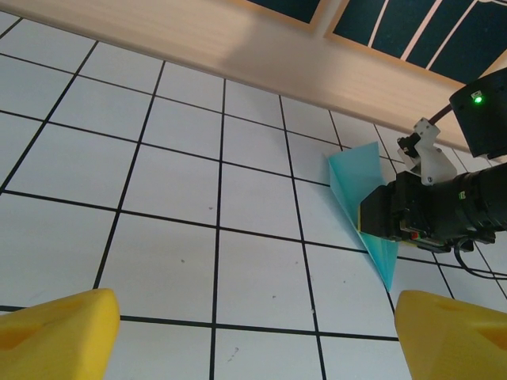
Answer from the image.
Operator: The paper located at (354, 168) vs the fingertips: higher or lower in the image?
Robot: higher
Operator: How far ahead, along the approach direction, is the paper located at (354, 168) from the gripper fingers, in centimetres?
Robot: 34.1 cm
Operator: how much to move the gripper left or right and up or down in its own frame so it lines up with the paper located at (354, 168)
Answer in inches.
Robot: right: 5.5 in and down: 3.7 in
